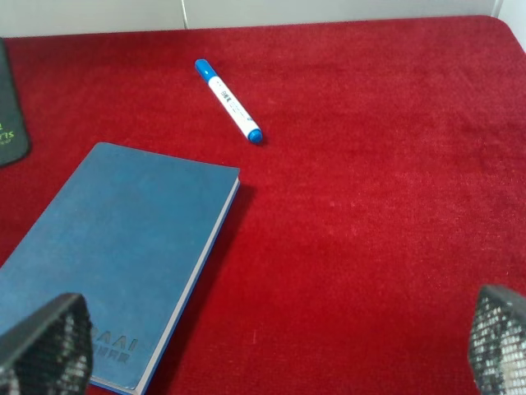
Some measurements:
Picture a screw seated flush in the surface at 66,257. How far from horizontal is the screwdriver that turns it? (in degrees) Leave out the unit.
88
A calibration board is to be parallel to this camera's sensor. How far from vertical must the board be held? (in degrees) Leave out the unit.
50
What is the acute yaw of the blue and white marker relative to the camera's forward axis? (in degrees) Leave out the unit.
26
